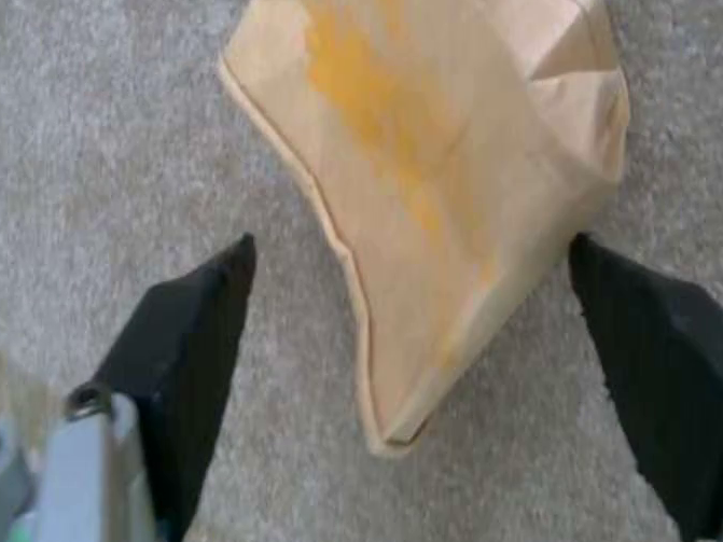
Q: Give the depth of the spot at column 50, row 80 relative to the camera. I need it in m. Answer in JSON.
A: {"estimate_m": 0.334}
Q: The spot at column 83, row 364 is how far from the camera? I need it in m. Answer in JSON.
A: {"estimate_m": 0.324}
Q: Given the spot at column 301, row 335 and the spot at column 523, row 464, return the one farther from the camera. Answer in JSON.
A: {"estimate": "spot at column 301, row 335"}
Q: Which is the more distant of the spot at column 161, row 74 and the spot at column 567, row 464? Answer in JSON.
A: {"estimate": "spot at column 161, row 74"}
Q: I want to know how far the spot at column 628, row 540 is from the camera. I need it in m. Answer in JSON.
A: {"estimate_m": 0.175}
